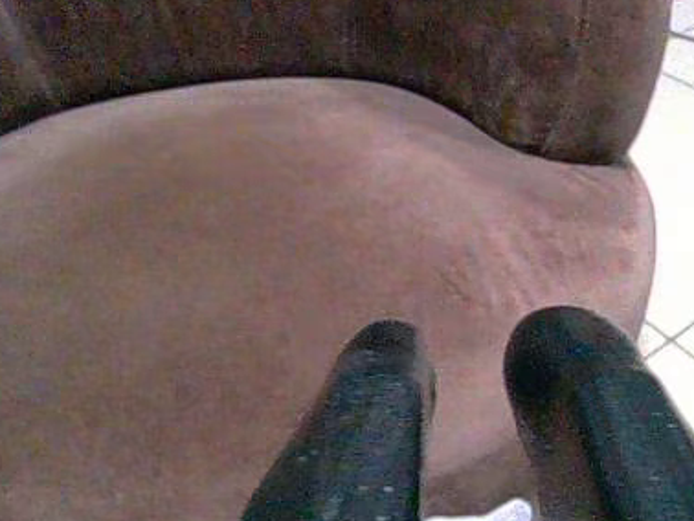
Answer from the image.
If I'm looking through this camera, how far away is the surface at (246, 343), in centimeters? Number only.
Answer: 50.5
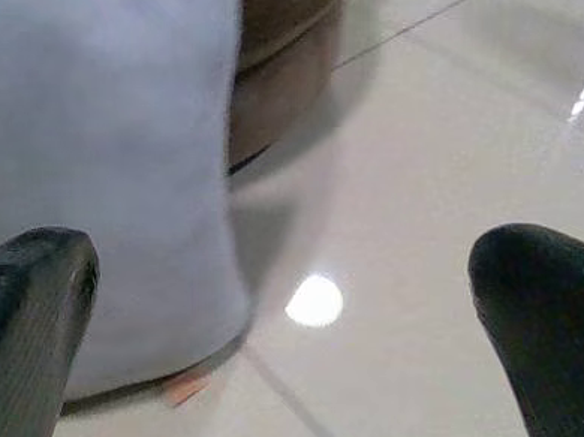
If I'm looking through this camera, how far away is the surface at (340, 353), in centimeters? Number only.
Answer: 64.0
